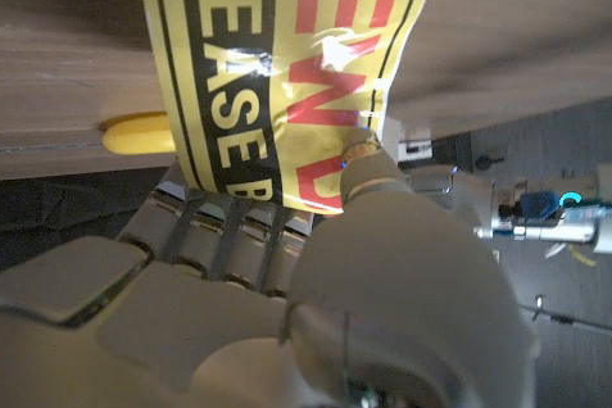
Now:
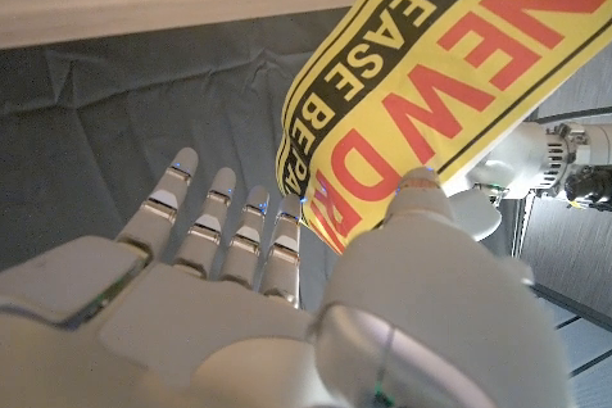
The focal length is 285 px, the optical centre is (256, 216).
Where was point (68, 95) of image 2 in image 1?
[54, 218]
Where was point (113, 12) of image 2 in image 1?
[106, 160]
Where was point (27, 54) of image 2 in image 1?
[25, 184]
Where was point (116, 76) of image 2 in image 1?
[102, 203]
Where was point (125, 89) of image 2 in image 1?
[108, 213]
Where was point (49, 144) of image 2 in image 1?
[26, 261]
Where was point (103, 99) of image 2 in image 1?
[86, 222]
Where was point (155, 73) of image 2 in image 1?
[138, 201]
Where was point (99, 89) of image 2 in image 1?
[84, 213]
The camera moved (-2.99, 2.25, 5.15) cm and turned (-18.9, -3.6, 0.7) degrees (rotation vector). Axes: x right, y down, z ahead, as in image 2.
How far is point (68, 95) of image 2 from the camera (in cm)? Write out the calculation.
In image 1: (54, 218)
Lens distortion: small, but non-square pixels can throw off triangulation
Depth ≈ 53.3 cm
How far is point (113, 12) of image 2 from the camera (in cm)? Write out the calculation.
In image 1: (106, 160)
Lens distortion: small, but non-square pixels can throw off triangulation
Depth ≈ 40.1 cm
